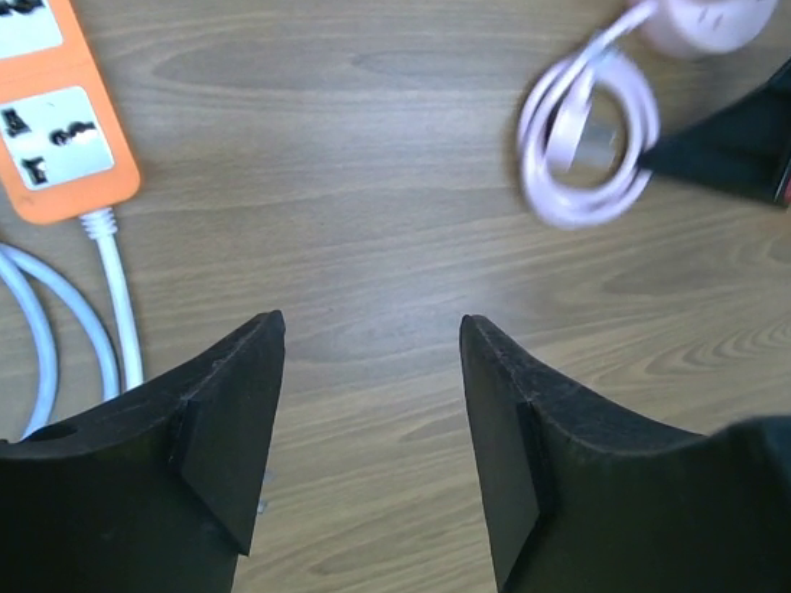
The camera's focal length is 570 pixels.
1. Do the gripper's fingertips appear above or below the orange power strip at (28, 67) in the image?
In the image, the gripper's fingertips are below the orange power strip at (28, 67).
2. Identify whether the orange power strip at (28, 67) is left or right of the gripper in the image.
Left for the orange power strip at (28, 67).
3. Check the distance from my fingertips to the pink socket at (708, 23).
30.8 cm away.
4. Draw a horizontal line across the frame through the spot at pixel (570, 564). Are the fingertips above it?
Yes.
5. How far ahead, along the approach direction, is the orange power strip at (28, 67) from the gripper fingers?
11.1 cm in the pointing direction.
